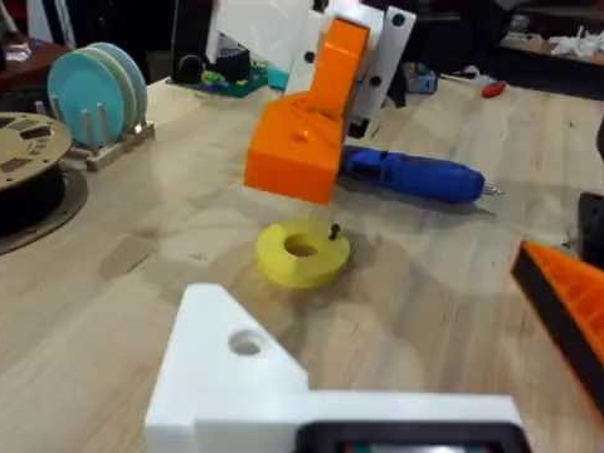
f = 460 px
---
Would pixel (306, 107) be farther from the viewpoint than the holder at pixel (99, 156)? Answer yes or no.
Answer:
No
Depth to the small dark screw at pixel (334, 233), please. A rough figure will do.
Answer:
440 millimeters
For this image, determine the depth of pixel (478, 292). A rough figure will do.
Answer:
410 millimeters
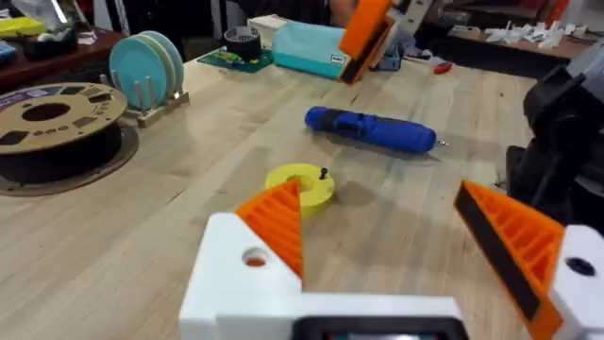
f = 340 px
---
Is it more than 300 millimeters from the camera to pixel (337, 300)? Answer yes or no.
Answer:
No
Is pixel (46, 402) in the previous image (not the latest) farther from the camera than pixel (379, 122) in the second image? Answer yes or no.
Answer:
No
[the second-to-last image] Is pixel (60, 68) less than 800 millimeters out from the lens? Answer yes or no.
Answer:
Yes
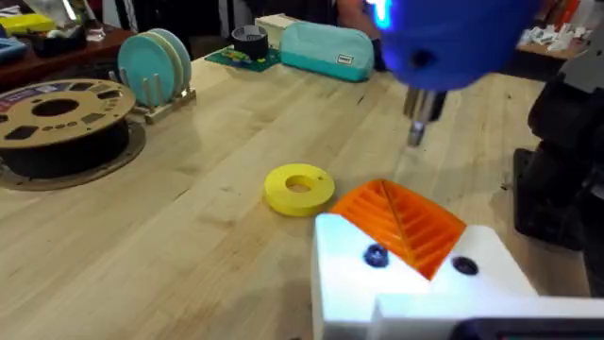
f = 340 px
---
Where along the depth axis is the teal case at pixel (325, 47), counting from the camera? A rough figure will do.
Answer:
763 millimeters
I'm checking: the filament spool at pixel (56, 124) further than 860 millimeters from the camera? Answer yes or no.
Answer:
No
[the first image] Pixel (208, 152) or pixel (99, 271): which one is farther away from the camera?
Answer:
Pixel (208, 152)
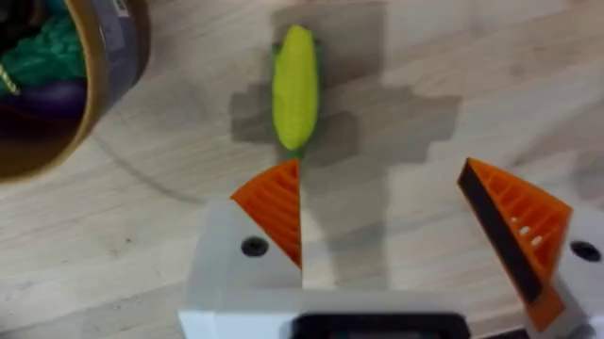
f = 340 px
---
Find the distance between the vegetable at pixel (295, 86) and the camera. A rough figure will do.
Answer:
246 millimeters
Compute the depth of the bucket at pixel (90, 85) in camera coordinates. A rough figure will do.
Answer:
165 millimeters
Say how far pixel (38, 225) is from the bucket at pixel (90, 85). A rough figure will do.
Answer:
205 millimeters
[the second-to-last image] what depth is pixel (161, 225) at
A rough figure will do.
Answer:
388 millimeters
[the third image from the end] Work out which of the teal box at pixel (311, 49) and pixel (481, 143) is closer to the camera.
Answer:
Pixel (481, 143)
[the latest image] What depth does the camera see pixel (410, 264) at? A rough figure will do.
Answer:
341 millimeters
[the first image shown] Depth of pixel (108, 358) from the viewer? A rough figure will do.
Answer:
342 millimeters
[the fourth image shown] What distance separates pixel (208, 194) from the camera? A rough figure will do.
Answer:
300 millimeters
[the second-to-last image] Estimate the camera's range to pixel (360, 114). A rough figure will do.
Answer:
634 millimeters
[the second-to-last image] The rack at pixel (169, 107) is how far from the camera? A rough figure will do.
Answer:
598 millimeters
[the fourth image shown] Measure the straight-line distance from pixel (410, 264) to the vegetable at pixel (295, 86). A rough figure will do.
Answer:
212 millimeters
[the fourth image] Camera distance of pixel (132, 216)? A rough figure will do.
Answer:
301 millimeters
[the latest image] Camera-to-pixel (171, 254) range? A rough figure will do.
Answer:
318 millimeters
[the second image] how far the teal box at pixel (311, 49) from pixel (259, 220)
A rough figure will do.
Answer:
685 millimeters
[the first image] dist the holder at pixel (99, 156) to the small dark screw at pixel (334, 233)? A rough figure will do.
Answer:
322 millimeters
